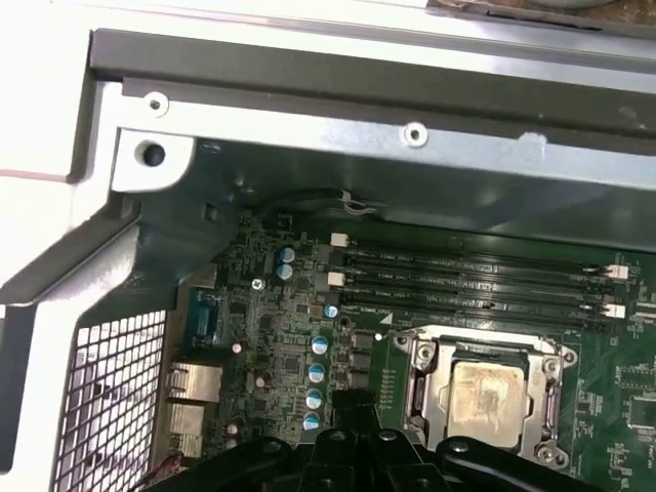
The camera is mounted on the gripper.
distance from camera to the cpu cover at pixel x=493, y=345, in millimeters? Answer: 221 mm.
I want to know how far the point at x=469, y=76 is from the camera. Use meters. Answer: 0.077 m.
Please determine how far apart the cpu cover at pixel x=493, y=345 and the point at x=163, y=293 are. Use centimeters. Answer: 17.2 cm.
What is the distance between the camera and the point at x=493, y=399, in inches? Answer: 8.4 in.
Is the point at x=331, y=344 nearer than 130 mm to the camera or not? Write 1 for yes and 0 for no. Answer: 0
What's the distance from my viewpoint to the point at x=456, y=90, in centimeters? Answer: 7.7 cm.
